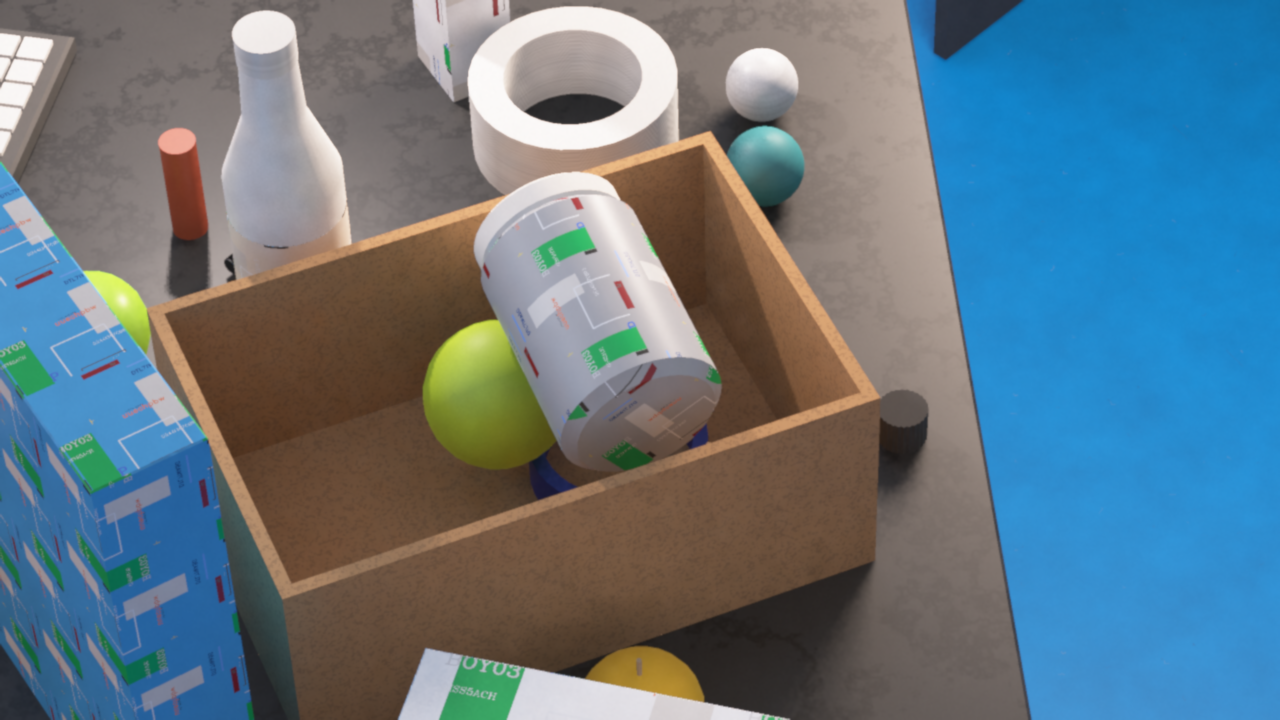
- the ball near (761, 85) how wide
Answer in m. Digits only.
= 0.04
